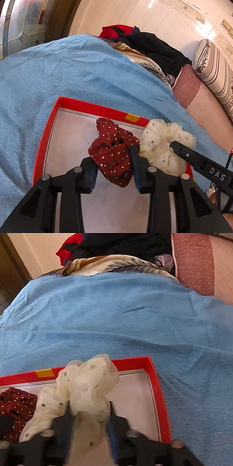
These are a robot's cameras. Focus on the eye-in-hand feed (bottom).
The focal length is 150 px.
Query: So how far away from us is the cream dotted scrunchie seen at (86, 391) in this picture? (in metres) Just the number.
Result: 0.100
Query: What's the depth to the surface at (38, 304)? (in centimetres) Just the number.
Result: 35.1
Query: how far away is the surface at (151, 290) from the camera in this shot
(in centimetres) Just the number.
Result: 30.6
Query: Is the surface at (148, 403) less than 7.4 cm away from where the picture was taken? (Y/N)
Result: N.
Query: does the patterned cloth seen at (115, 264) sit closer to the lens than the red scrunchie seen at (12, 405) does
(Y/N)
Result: N.
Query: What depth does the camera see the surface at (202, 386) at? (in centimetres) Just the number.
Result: 16.3
